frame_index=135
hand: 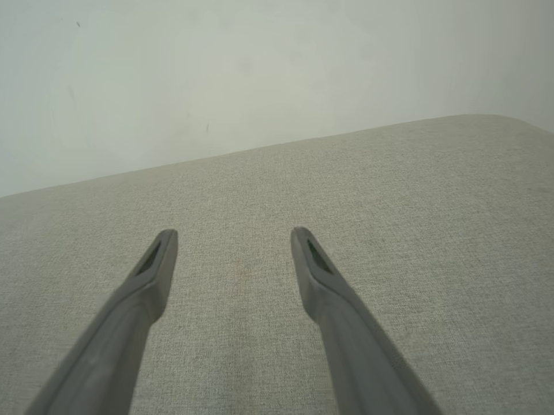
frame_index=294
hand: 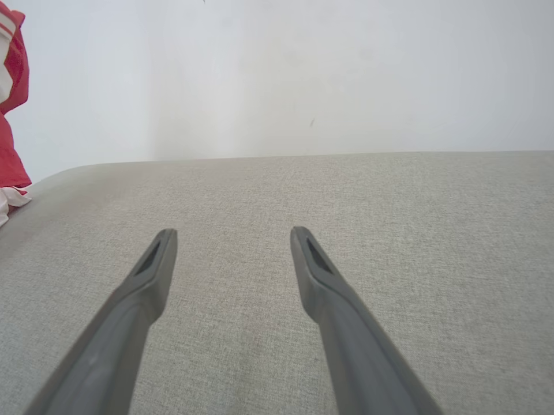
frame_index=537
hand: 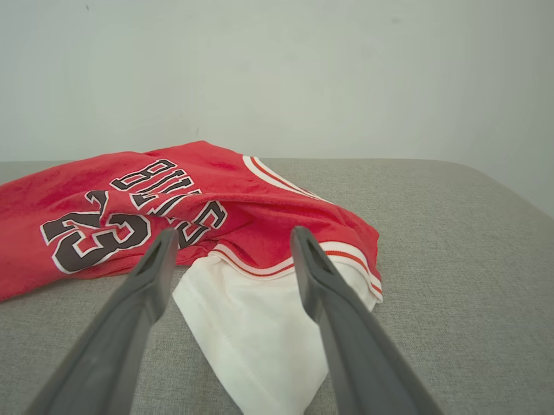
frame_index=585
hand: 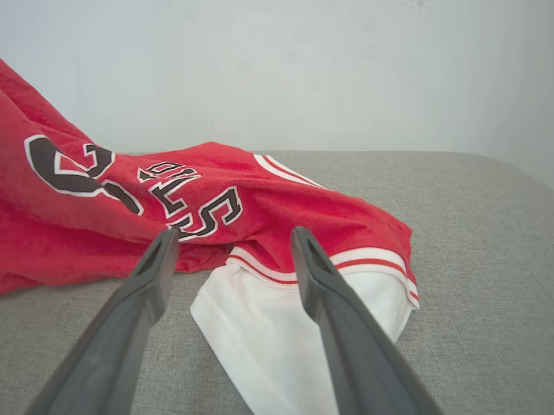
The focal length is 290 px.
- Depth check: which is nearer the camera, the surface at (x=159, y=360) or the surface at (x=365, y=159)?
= surface at (x=159, y=360)
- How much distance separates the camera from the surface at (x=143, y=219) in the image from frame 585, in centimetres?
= 19.0
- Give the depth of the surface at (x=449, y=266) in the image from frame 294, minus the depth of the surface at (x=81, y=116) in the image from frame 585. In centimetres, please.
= -35.9
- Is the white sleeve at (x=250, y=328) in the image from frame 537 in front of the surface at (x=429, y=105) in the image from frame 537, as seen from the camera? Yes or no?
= yes
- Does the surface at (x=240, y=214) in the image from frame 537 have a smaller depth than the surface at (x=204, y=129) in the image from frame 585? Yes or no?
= yes
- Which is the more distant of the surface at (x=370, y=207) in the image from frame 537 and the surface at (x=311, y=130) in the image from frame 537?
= surface at (x=311, y=130) in the image from frame 537
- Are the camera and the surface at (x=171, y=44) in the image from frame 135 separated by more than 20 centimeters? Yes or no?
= yes
